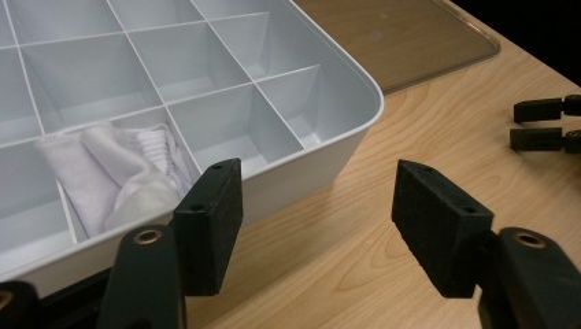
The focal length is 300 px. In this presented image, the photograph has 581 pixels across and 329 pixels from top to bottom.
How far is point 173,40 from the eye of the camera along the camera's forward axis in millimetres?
289

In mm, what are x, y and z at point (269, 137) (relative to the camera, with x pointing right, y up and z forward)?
(-20, 25, 272)

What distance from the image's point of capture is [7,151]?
0.20 metres

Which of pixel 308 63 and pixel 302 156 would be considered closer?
pixel 302 156

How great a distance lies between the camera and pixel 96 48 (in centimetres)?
26.1

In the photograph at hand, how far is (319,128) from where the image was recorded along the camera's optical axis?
31.5cm

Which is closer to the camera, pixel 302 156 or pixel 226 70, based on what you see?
pixel 302 156

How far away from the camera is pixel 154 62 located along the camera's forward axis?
296mm

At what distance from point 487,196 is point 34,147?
42.0 centimetres

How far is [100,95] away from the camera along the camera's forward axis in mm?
291

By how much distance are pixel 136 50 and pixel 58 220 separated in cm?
15.6

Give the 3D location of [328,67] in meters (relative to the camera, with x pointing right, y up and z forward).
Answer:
(0.035, 0.090, 0.278)

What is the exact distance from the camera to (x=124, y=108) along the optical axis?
299 mm

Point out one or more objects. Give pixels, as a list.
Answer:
- cloth (117, 170)
- tray wall (343, 137)

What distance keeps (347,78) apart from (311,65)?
0.05 metres

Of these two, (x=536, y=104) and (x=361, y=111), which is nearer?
(x=361, y=111)

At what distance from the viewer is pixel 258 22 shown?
32.0 cm

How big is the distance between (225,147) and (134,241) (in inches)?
9.32
